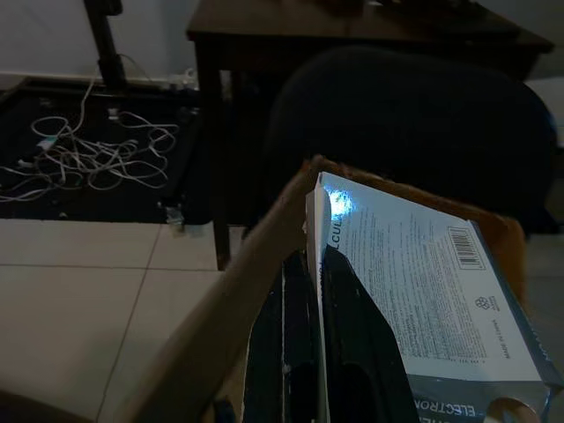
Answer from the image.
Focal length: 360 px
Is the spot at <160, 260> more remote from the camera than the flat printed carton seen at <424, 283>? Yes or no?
yes
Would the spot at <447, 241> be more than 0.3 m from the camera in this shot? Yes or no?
no
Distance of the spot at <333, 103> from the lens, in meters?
Its depth is about 0.532 m.
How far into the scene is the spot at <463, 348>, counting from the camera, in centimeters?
About 12.0 cm from the camera.
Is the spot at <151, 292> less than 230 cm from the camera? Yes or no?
yes
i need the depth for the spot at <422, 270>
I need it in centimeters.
13.7 cm.
